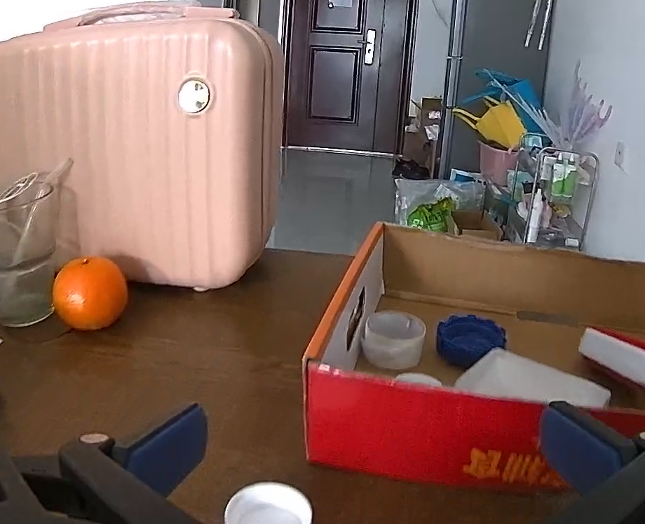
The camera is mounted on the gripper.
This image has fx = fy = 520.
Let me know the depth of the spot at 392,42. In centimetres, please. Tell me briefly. In camera coordinates, the spot at 392,42 has a depth of 426.0 cm.
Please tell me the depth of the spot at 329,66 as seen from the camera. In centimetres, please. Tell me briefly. From the viewpoint of this photo, the spot at 329,66 is 441.9 cm away.
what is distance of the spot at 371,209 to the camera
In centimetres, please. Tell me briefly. Along the camera's viewing axis, the spot at 371,209 is 323.7 cm out.
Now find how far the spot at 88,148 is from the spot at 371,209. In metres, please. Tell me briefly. The spot at 371,209 and the spot at 88,148 sit about 2.887 m from each other.
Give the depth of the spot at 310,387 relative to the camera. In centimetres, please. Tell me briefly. The depth of the spot at 310,387 is 25.2 cm.
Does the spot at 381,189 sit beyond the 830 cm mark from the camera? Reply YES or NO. NO
